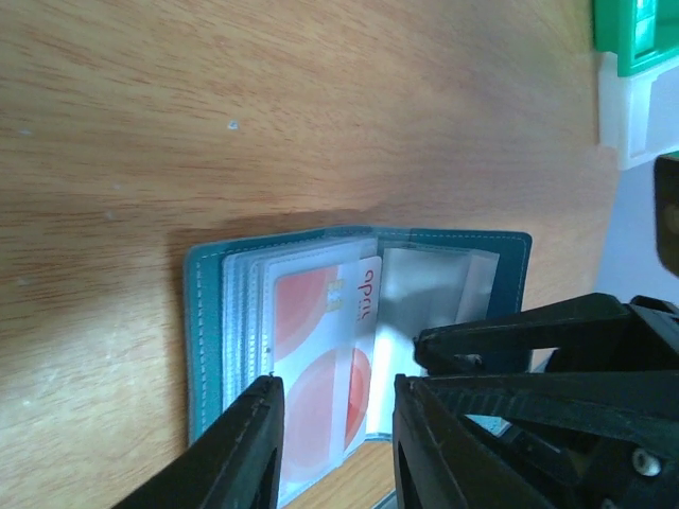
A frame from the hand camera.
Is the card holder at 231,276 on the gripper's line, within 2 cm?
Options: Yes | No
No
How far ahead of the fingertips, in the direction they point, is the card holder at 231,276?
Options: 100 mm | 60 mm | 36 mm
36 mm
